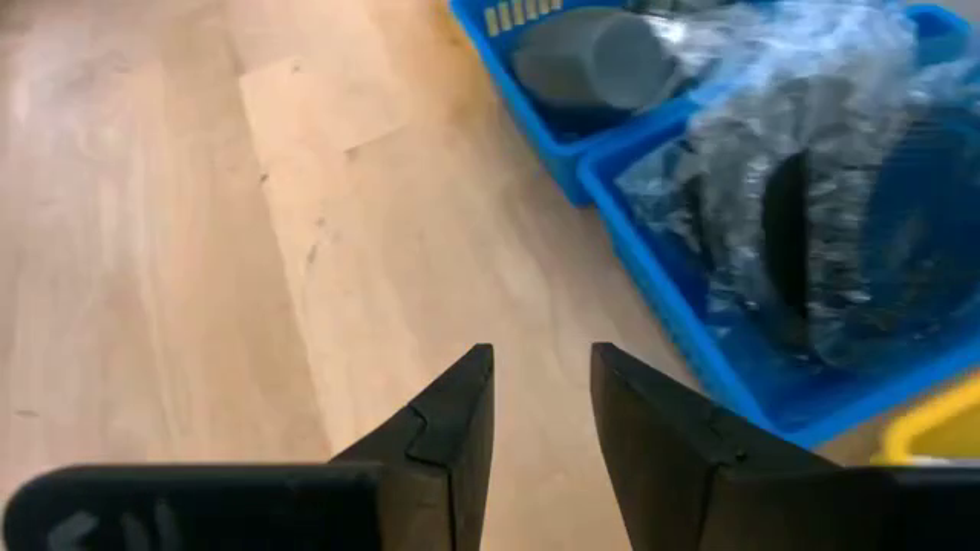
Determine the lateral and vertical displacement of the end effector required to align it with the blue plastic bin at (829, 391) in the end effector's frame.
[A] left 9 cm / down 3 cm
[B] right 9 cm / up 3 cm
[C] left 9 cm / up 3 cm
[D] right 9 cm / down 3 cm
[D]
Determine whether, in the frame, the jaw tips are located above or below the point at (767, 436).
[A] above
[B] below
[A]
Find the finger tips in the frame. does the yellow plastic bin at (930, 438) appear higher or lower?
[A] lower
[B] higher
[A]
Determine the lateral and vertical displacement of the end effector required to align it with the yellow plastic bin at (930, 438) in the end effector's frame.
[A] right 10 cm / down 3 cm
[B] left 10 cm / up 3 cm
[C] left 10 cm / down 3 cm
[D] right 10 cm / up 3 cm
[A]
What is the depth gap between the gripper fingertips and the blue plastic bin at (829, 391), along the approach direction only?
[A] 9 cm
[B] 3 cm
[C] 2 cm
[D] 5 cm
[B]
